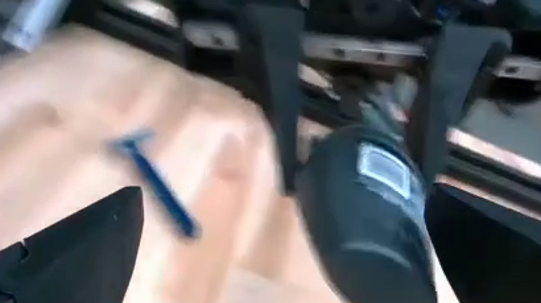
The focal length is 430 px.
Assuming they are the same real size, which would fill more of this camera's frame, the pale barcode label near [385, 171] or the blue razor near [164, 194]?
(1) the blue razor
(2) the pale barcode label
(2) the pale barcode label
Measuring each object's horizontal distance from the right edge of the image, which is farther, the pale barcode label near [385, 171] or the blue razor near [164, 194]?
(1) the blue razor
(2) the pale barcode label
(1) the blue razor
Does moving the blue razor near [164, 194] leftward, as the camera sees it, eat into the gap between it and the pale barcode label near [385, 171]?
(1) yes
(2) no
(2) no
With a depth crop keeping only points closer than some threshold, which of the blue razor near [164, 194] or the pale barcode label near [385, 171] could be kept while the other is removed?
(1) the pale barcode label
(2) the blue razor
(1) the pale barcode label
